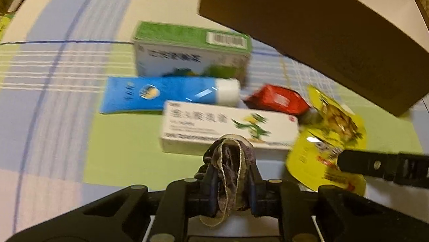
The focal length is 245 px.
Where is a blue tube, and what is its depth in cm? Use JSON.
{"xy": [168, 94], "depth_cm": 23.8}
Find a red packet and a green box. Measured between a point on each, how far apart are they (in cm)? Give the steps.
Red packet: at (278, 100), depth ≈ 23.3 cm
Green box: at (191, 51), depth ≈ 22.5 cm
Difference in the image plane ≈ 9.5 cm
Depth difference = 23.3 - 22.5 = 0.8 cm
Distance = √(difference in the image plane² + depth difference²) = √(9.5² + 0.8²) = 9.5 cm
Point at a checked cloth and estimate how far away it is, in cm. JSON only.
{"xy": [61, 66], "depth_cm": 23.2}
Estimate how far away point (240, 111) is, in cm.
22.7
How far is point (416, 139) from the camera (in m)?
0.312
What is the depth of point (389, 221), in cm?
6.2
